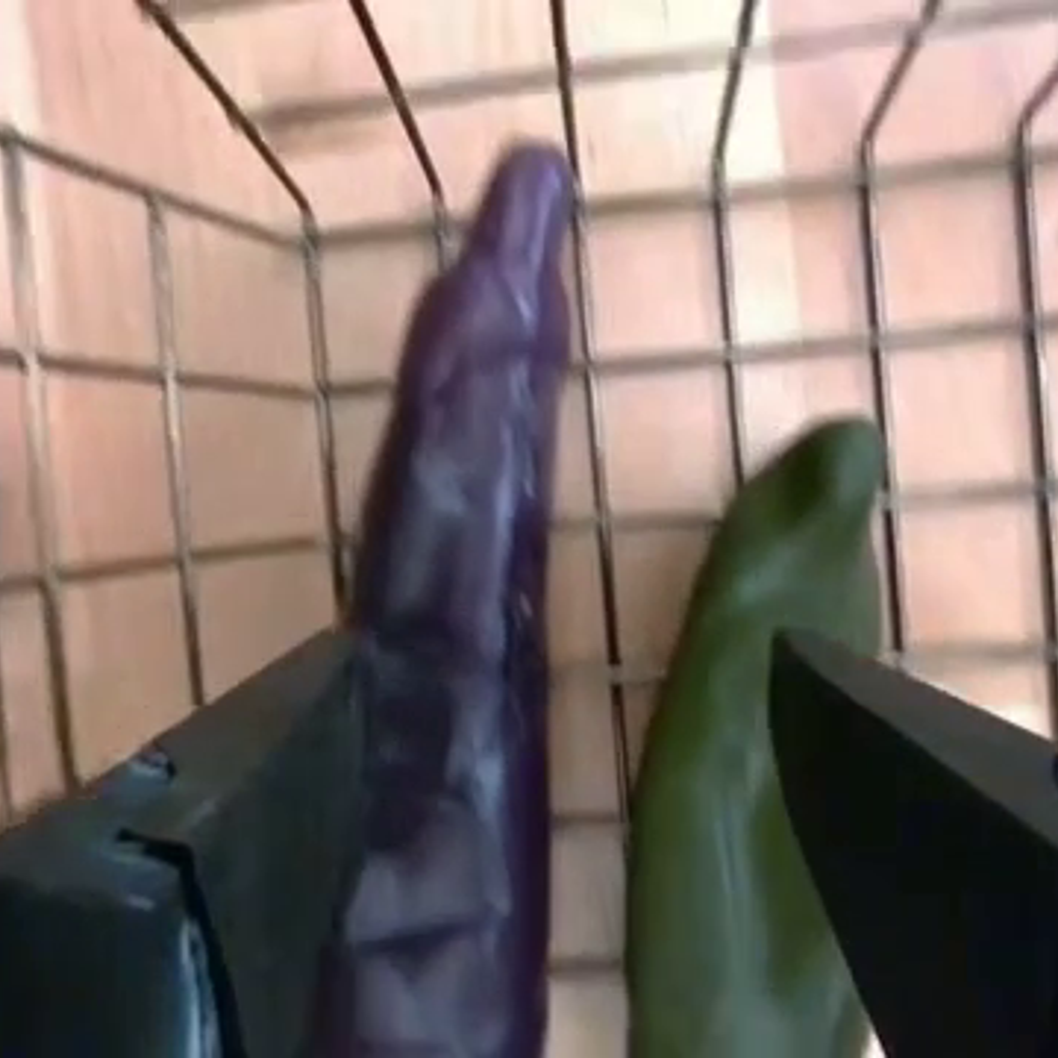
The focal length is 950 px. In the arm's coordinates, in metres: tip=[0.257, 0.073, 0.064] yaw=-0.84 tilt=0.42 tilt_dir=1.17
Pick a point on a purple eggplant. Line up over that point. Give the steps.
Purple eggplant: pixel (462, 559)
Going straight down, the gripper lands at: (596, 634)
Gap right in the picture: about -0.018 m
Gap up in the picture: about 0.015 m
Picture right, in the arm's axes = (cos(yaw), sin(yaw)) = (cos(-0.84), sin(-0.84)) = (0.667, -0.745)
Picture up, in the arm's axes = (-sin(yaw), cos(yaw)) = (0.745, 0.667)
Move = gap right * picture right + gap up * picture up = -0.018 * (0.667, -0.745) + 0.015 * (0.745, 0.667) = (-0.001, 0.023) m
Target = tip + move = (0.257, 0.073) + (-0.001, 0.023) = (0.256, 0.096) m
Length of the move = sqrt((-0.001)^2 + 0.023^2) = 0.023 m
Lined up before the move (within 0.02 m)? 0.023 >= 0.02, so no
